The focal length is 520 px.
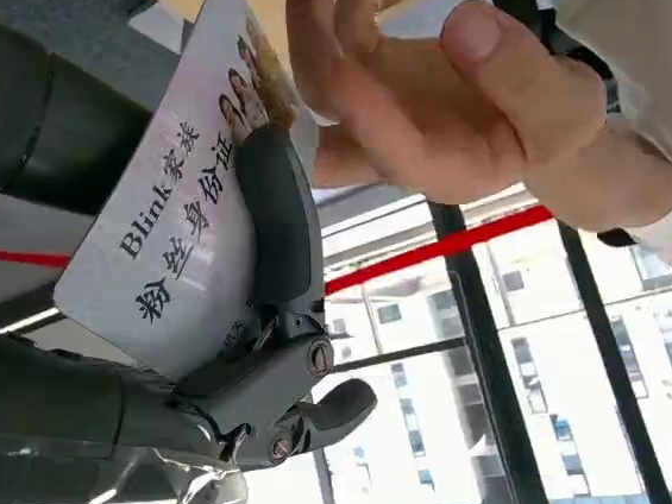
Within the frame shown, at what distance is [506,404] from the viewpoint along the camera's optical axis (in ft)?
11.274

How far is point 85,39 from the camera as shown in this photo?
4.999 ft

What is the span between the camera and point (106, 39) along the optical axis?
155.3cm

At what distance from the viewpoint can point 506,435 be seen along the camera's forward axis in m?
3.387

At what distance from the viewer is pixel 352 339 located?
432.3 centimetres

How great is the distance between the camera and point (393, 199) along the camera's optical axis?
3737 millimetres

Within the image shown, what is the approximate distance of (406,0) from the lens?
21.80 inches

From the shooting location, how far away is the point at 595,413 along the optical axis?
11.009ft

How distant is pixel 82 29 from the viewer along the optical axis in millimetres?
1475

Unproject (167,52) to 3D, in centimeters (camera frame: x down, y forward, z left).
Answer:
(-67.7, 170.8, 57.4)
